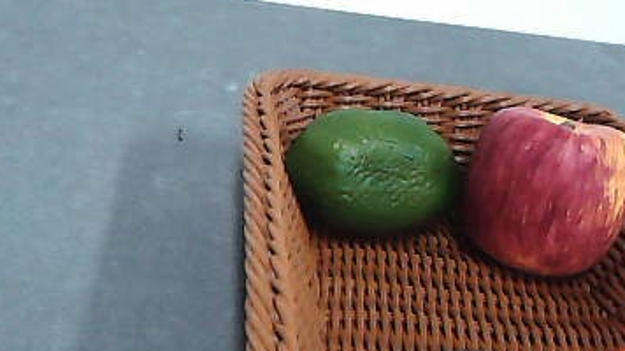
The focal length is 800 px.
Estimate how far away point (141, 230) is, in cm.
38.0
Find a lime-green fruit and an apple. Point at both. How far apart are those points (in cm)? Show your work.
Lime-green fruit: at (371, 171), depth ≈ 34.5 cm
Apple: at (550, 179), depth ≈ 32.9 cm
Offset across the image ≈ 7.2 cm
Depth offset = 34.5 − 32.9 = 1.6 cm
Total distance = √(offset across the image² + depth offset²) = √(7.2² + 1.6²) = 7.4 cm
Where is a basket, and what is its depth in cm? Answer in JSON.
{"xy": [339, 308], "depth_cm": 32.7}
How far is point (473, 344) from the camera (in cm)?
32.0
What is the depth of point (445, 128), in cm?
41.0
